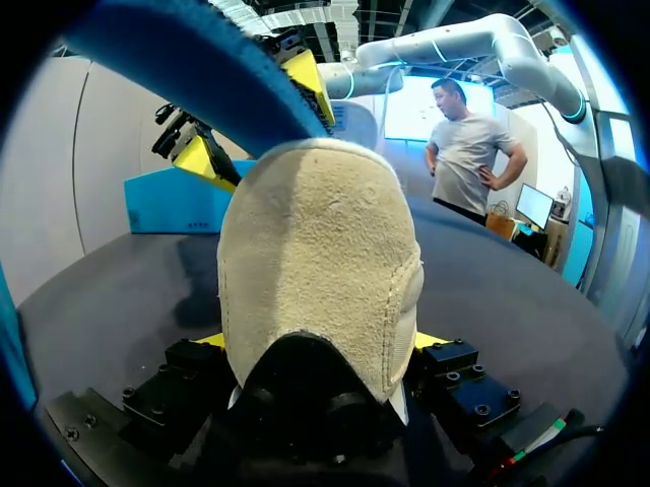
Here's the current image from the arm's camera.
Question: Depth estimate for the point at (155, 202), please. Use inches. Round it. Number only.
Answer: 14

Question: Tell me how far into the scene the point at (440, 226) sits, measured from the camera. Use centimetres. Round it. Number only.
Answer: 45

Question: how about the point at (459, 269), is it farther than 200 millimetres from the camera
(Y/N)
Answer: Y

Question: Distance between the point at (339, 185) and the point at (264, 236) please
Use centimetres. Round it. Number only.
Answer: 3

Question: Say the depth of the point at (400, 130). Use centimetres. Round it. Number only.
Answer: 164

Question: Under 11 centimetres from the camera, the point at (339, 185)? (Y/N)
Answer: Y

